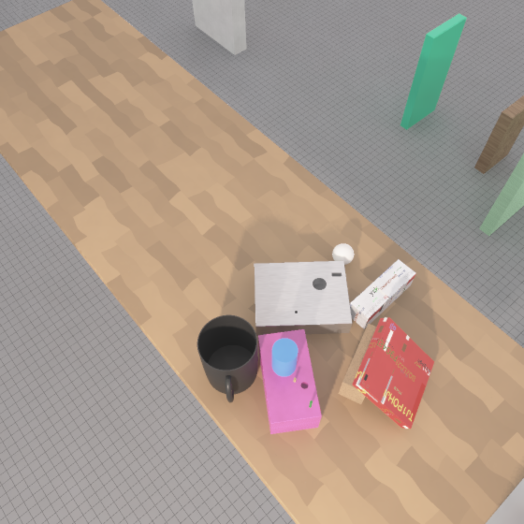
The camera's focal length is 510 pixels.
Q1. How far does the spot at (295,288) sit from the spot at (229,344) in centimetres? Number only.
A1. 16.1

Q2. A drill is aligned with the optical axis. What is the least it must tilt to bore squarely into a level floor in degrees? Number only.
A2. 32

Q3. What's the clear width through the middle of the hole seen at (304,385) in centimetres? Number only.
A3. 1.2

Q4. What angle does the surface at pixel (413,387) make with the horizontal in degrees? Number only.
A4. 40

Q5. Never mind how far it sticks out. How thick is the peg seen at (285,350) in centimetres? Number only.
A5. 4.1

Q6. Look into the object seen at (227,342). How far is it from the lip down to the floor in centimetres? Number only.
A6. 11.8

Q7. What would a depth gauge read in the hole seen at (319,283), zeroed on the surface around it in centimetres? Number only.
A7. 2.4

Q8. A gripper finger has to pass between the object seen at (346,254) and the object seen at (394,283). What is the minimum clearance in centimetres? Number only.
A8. 6.9

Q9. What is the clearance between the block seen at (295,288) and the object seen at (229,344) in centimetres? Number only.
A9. 3.0

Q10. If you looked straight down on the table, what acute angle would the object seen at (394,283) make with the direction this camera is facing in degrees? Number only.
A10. 48

